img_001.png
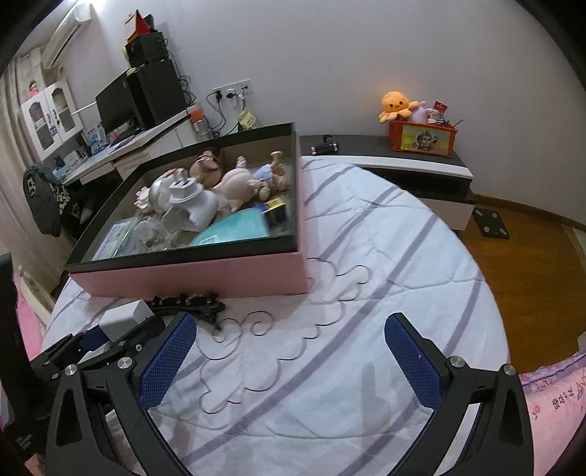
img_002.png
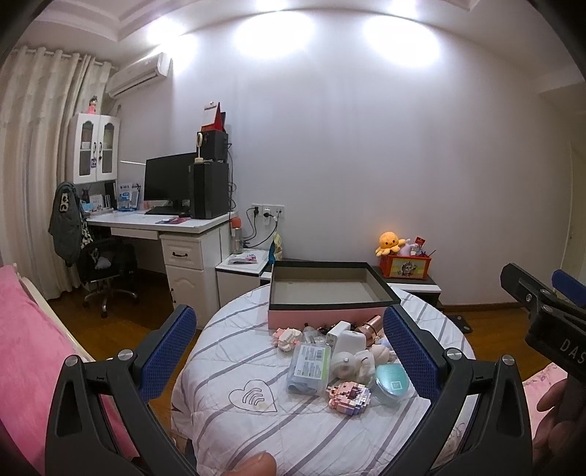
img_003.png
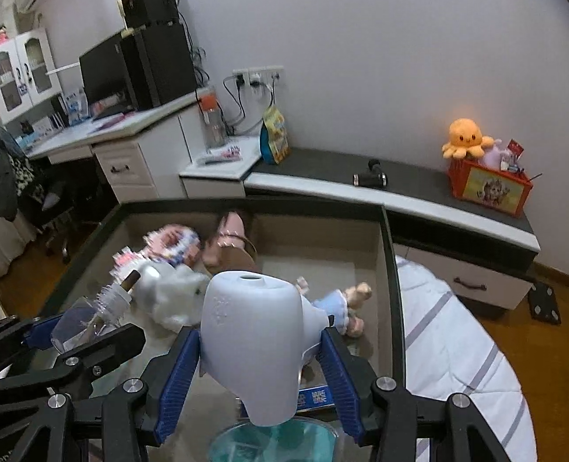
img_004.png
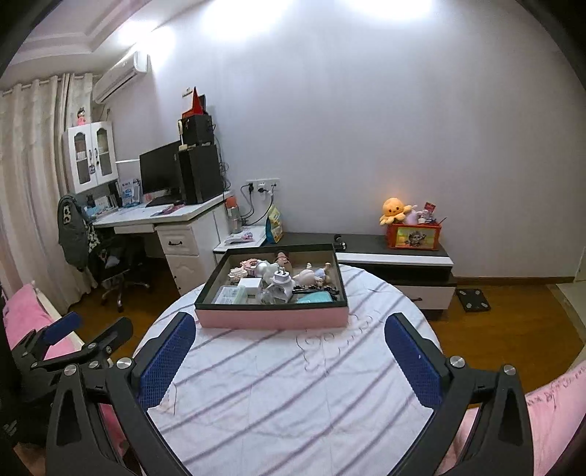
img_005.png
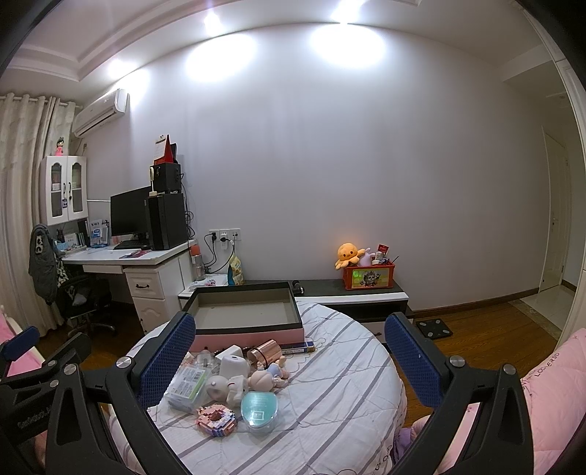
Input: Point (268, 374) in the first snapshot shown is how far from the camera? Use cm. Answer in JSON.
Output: {"result_cm": 13.2}
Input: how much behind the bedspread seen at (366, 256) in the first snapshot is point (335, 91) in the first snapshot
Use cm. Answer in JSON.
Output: {"result_cm": 76.4}
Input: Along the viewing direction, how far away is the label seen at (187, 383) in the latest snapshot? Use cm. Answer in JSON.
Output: {"result_cm": 29.4}
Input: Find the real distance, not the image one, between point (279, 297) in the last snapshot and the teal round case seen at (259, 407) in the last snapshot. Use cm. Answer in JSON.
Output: {"result_cm": 40.5}
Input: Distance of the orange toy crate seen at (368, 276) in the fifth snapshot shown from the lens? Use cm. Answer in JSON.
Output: {"result_cm": 139.0}
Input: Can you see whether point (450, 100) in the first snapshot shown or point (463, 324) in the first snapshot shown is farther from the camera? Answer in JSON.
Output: {"result": "point (450, 100) in the first snapshot shown"}
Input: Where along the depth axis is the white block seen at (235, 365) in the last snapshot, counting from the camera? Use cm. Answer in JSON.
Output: {"result_cm": 33.5}
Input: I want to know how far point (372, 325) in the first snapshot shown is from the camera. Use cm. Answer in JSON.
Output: {"result_cm": 14.1}
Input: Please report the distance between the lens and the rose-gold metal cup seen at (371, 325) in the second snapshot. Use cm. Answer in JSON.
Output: {"result_cm": 38.1}
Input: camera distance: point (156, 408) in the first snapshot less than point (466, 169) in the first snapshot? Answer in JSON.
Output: {"result": true}
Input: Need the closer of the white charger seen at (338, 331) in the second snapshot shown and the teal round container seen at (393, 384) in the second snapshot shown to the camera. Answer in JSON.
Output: {"result": "teal round container"}
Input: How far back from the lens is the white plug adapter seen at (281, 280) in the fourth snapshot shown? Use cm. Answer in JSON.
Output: {"result_cm": 45.3}
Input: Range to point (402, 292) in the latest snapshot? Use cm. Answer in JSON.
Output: {"result_cm": 130.7}
